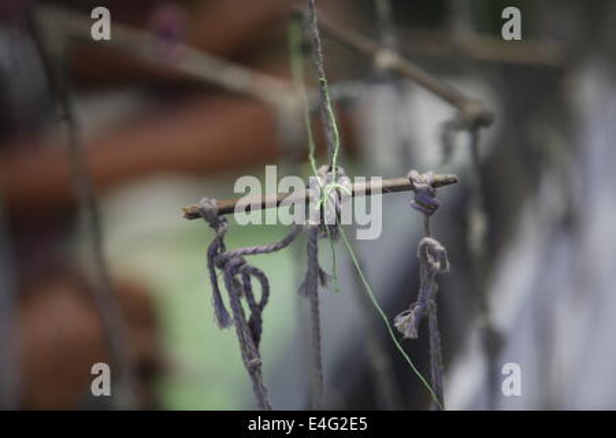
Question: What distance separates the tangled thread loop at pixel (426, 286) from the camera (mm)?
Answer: 480 mm

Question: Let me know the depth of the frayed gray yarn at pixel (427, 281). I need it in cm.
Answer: 47.8 cm

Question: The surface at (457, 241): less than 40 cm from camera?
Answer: Nope

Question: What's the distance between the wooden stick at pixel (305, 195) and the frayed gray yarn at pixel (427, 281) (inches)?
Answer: 2.6 in

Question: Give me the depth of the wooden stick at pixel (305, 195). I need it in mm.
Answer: 476 mm

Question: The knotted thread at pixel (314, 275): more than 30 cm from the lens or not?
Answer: Yep

